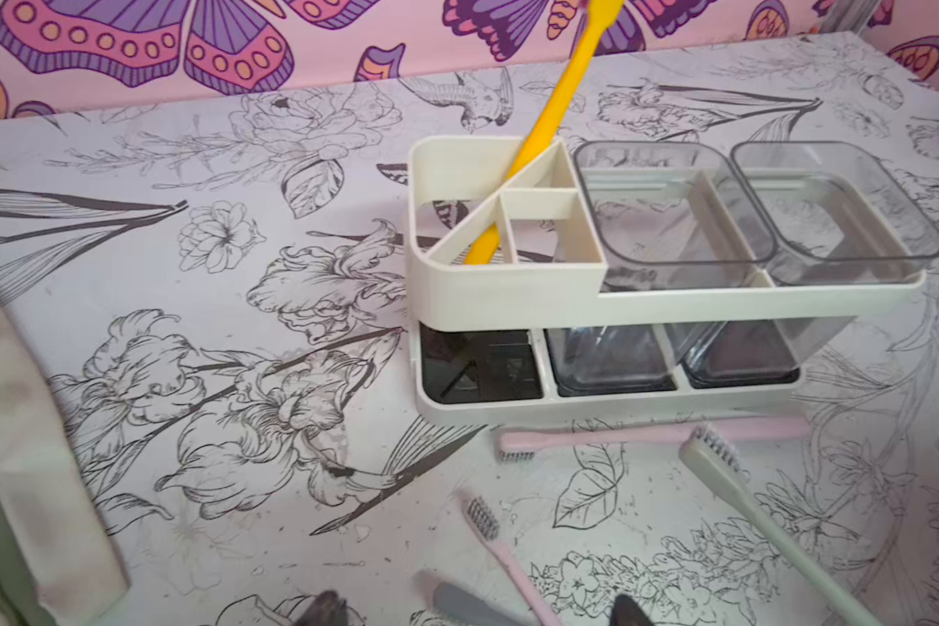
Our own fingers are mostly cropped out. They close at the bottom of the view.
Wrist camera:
Determine the lateral and vertical displacement of the end effector required to align it with the yellow toothbrush at (534, 151) in the gripper's frame. [cm] Round it. Write numbers in words.
Answer:
Right: three centimetres, up: seven centimetres
Please report the distance between the fingertips and the pink toothbrush at (751, 428). [cm] Round it. Write numbers in words.
Answer:
Twenty-three centimetres
How far past the fingertips, in the pointing direction, is the yellow toothbrush at (534, 151)? [cm] Round it. Write numbers in words.
Answer:
Sixteen centimetres
